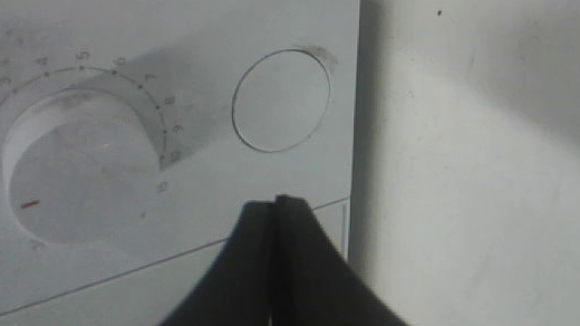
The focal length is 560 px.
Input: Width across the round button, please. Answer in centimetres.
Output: about 3.5 centimetres
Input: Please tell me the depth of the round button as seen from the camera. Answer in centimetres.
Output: about 17.7 centimetres
